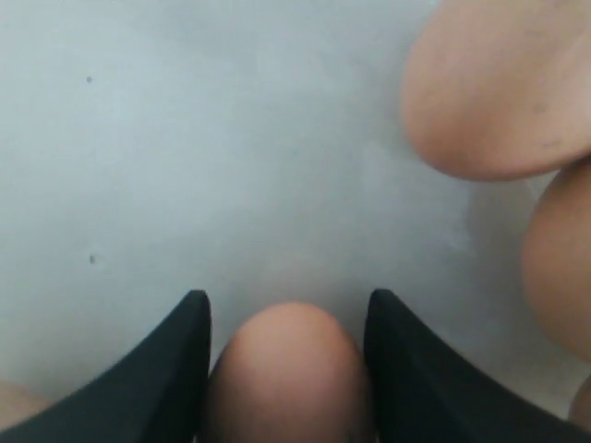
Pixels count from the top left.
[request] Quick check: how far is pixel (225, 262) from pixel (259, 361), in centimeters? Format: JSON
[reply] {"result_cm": 3.9}
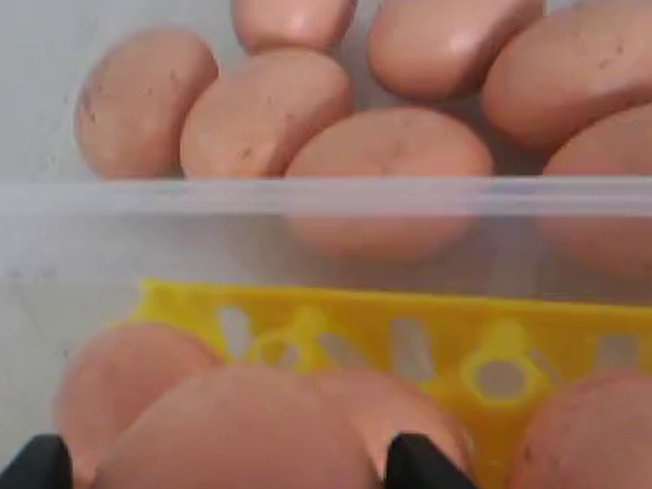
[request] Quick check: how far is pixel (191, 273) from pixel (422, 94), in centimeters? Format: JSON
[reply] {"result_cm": 8.7}
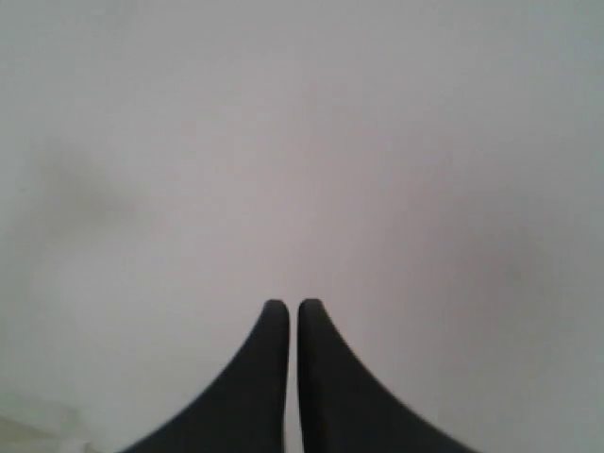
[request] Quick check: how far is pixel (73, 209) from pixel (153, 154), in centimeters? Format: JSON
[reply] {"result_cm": 14.2}
